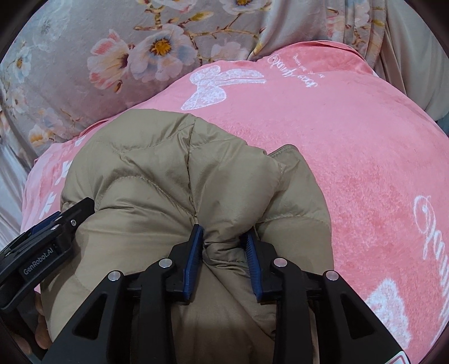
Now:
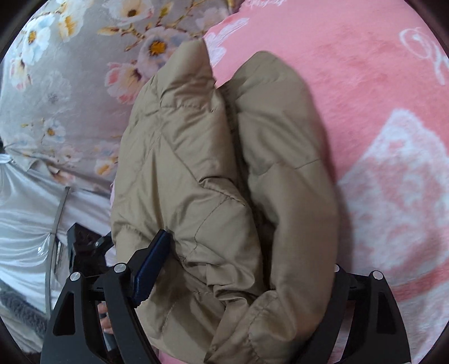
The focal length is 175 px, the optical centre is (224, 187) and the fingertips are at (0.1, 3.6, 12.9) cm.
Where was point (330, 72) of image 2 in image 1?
[351, 220]
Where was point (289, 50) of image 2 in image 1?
[311, 156]
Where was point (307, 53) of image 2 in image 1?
[331, 177]
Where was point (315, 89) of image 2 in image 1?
[333, 232]
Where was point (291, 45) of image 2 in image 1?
[314, 151]
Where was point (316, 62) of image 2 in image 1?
[339, 196]
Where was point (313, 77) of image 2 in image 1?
[334, 215]
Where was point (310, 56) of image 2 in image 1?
[334, 183]
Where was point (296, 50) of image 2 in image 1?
[320, 163]
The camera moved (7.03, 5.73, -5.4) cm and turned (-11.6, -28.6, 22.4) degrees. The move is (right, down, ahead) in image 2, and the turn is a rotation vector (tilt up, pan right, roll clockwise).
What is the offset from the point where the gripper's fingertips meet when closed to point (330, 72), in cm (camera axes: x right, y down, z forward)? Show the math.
Match in image 1: (351, 220)
Lens distortion: too large to triangulate
Estimated depth ~ 11.0 cm
Right of the camera ~ 9.6 cm
Down from the camera ~ -10.3 cm
Offset = (right, down, depth) - fingertips = (9.6, -10.3, 11.0) - (0.1, 3.6, 12.9) = (9.5, -13.9, -1.9) cm
Between the fingers? no
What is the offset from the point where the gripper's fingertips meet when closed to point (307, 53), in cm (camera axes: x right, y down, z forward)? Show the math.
Match in image 1: (331, 177)
Lens distortion: large, but it has little effect on this depth
Without the rotation = (331, 177) rotated by (11.6, 28.6, -22.4) degrees = (509, 19)
Parallax in x = 509 - 307 = 202 px
Pixels from centre = 509 - 224 = 285 px
Depth = (focal length * move right - pixels from centre * move ahead) / parallax = (175 * 7.03 - 285 * (-5.4)) / 202 = (1230.25 - (-1539)) / 202 = 2769.25 / 202 = 13.7 cm
Right of the camera ~ 9.4 cm
Down from the camera ~ -15.1 cm
Offset = (right, down, depth) - fingertips = (9.4, -15.1, 13.7) - (0.1, 3.6, 12.9) = (9.3, -18.7, 0.8) cm
Between the fingers? no
